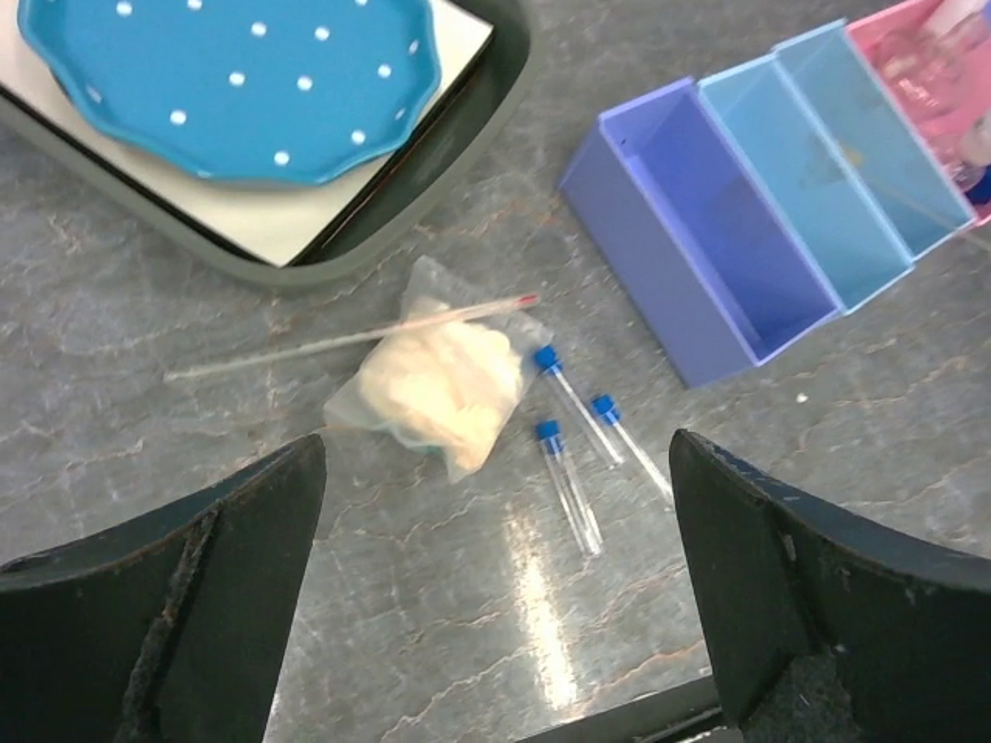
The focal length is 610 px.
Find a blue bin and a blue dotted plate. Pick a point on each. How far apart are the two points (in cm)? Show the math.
Blue bin: pixel (802, 171), depth ≈ 41.0 cm
Blue dotted plate: pixel (294, 92), depth ≈ 32.1 cm
Difference across the image ≈ 31.5 cm
Depth difference = 41.0 - 32.1 = 8.9 cm
Total distance = √(difference across the image² + depth difference²) = √(31.5² + 8.9²) = 32.7 cm
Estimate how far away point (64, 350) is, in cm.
30.6
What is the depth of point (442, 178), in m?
0.316
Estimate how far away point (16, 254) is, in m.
0.311
